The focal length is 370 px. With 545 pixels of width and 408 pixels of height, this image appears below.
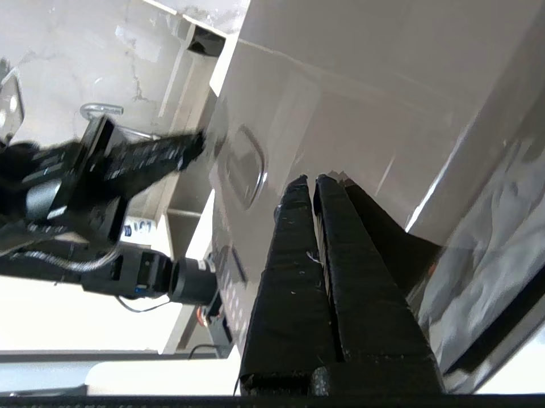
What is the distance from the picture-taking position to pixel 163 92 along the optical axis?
121.2 centimetres

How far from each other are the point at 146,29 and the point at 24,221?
0.984m

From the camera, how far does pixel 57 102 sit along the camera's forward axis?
1124 millimetres

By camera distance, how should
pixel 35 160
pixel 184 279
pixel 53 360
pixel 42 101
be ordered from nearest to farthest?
pixel 35 160 < pixel 184 279 < pixel 53 360 < pixel 42 101

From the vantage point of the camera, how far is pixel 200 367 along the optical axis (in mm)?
397

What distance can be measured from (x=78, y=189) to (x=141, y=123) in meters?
1.048

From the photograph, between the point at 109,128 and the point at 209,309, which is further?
the point at 209,309

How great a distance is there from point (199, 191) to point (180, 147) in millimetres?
1099

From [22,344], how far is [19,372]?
2.51 inches

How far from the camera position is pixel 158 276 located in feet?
2.001

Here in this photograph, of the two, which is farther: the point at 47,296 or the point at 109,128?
the point at 47,296

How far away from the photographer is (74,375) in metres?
0.924

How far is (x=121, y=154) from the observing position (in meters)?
0.296

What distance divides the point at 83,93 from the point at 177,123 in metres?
0.295

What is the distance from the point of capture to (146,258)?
603mm

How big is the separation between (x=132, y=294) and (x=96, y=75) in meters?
0.816

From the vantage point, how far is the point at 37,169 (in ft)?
0.946

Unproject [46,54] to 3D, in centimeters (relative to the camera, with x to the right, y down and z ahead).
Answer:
(-64.1, -42.4, 105.0)

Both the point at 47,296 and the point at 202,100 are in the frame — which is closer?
the point at 47,296

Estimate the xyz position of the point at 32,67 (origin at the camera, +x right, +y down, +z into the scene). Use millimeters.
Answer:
(-682, -389, 1055)

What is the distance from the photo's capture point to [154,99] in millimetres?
1215

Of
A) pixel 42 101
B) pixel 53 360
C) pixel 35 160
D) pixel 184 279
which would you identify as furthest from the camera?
pixel 42 101

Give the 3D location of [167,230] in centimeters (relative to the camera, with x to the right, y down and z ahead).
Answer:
(-35.9, 9.0, 125.4)
